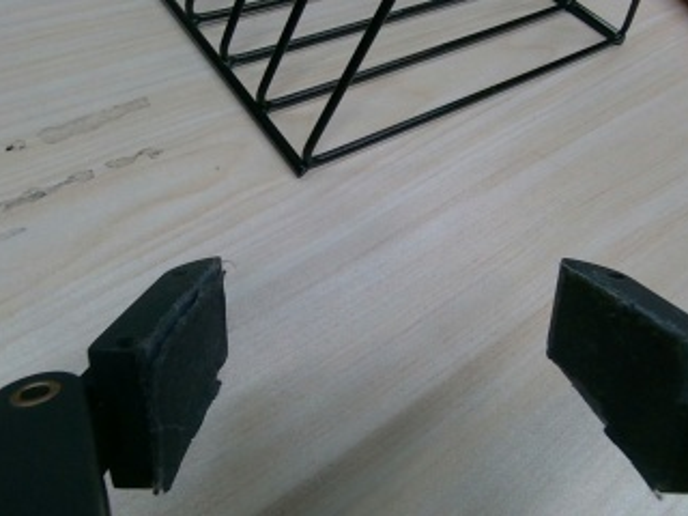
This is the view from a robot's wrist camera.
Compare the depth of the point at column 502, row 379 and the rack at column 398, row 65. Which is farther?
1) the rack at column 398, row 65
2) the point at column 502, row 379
1
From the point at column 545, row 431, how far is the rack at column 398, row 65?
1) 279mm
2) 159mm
2
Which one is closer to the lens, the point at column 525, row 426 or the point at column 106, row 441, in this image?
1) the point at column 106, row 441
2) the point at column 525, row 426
1
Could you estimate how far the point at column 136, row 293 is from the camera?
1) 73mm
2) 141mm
2
